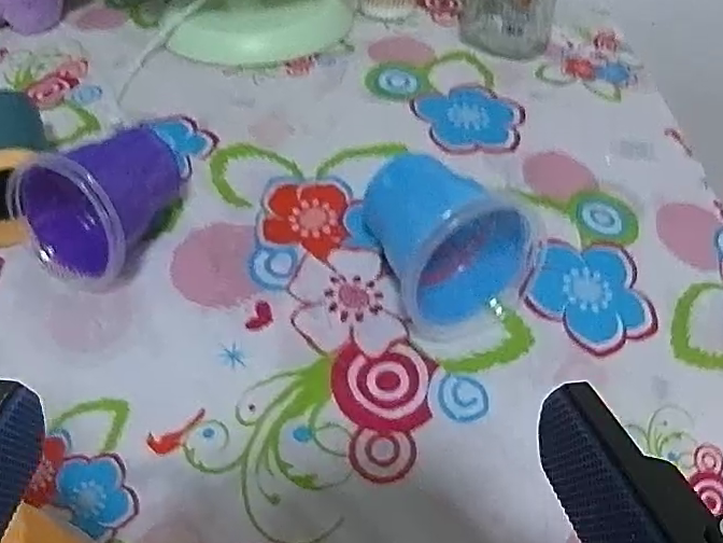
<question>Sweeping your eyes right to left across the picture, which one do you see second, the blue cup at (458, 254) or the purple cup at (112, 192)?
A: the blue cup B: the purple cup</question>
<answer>B</answer>
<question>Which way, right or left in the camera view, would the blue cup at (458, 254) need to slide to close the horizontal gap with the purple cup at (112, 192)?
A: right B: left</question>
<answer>B</answer>
